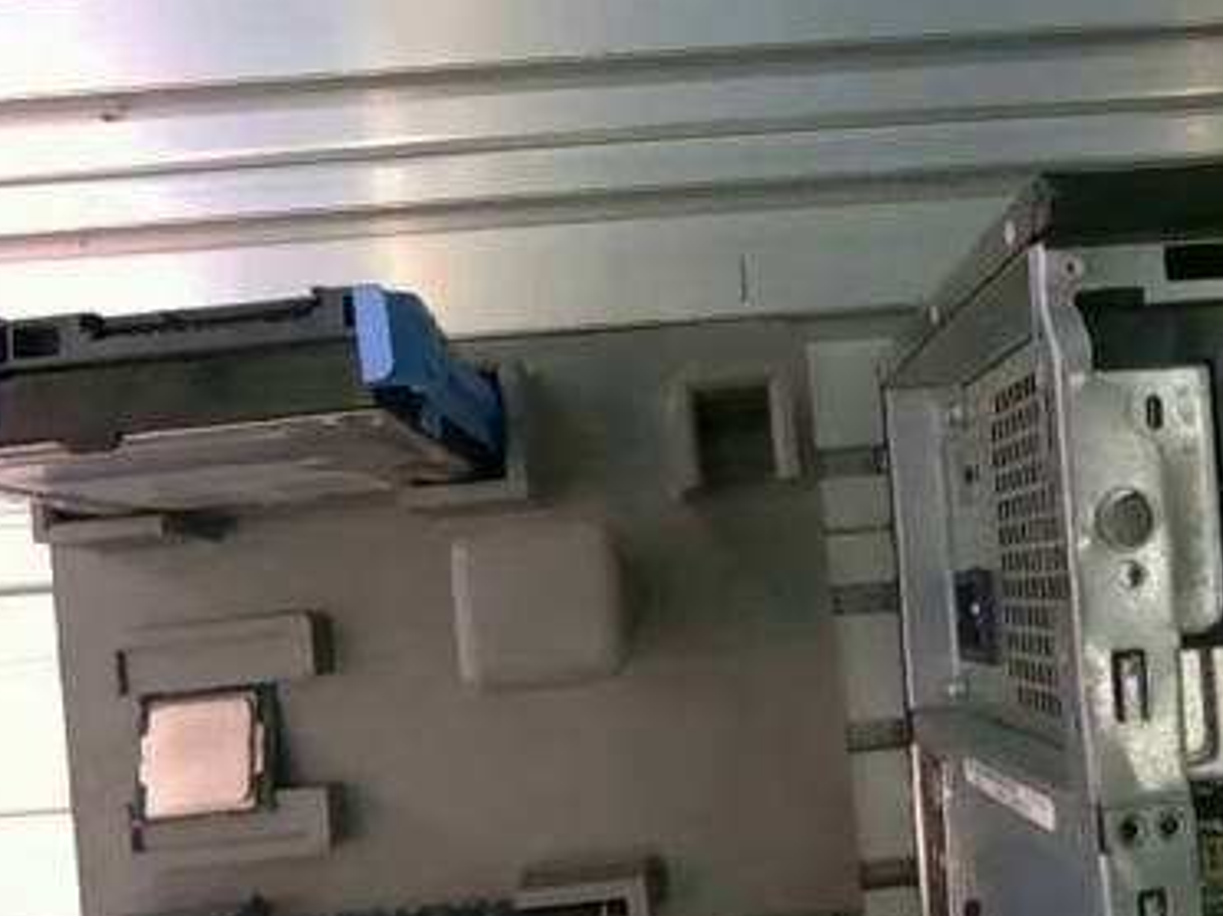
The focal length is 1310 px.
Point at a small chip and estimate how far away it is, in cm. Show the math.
Location: (202, 746)
Endpoints: (141, 760), (266, 751)
Size in the image = √((266 − 141)² + (760 − 751)²) = 125 px
True size ≈ 3.4 cm
Depth = focal length × true size ÷ size in the image = 1310 × 3.4 ÷ 125 = 35.6 cm
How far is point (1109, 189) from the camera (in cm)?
20.9
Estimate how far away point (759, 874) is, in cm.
36.8
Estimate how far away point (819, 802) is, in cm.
37.0
